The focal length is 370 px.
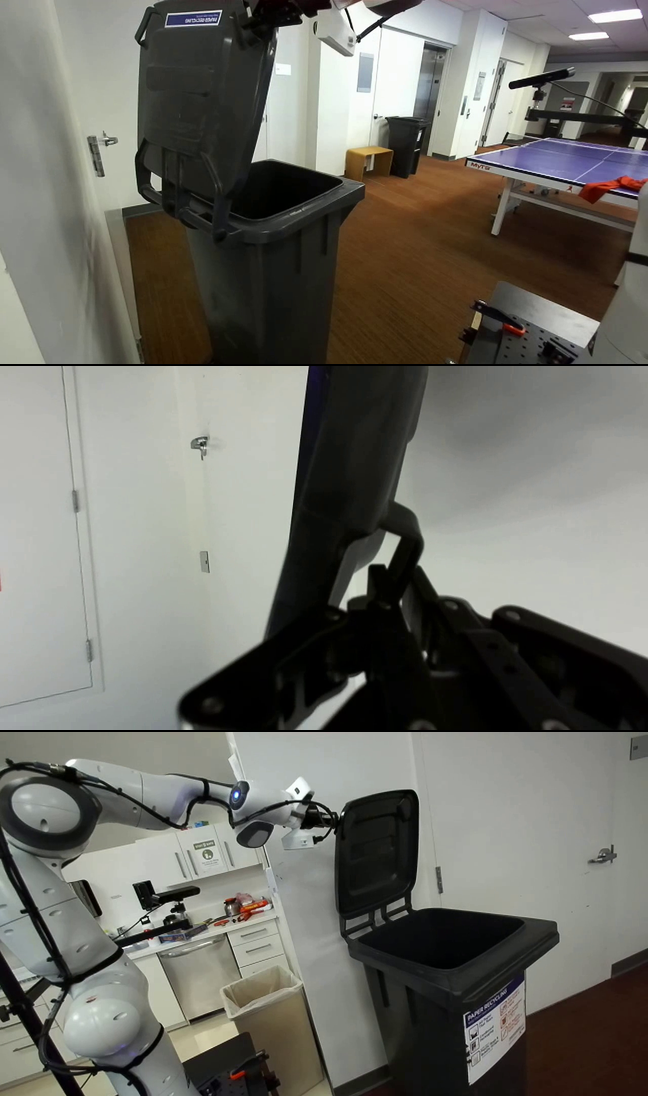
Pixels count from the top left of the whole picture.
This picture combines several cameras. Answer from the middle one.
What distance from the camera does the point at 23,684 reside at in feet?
6.195

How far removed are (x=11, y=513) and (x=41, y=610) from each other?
1.666 ft

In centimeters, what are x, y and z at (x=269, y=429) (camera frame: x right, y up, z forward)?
(-16.8, 35.4, 109.8)

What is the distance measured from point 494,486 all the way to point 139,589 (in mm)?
2056

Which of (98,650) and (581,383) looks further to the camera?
(98,650)

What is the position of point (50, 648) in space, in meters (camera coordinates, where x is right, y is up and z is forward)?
(-1.430, -0.515, 1.924)

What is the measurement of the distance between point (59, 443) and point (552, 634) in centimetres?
239.8

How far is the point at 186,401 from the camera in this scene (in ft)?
6.535

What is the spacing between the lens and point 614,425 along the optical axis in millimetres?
374

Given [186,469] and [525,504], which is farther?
[186,469]

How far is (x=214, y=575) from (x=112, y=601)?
0.642 m

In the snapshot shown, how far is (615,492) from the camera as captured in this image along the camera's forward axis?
1.247ft

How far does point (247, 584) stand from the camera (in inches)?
56.56

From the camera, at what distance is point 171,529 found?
2138mm

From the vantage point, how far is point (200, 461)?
1.836 metres

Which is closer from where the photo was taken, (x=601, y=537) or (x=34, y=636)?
(x=601, y=537)

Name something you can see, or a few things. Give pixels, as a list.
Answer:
- lid (354,451)
- loop handle (408,525)

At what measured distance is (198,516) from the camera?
201.0 cm
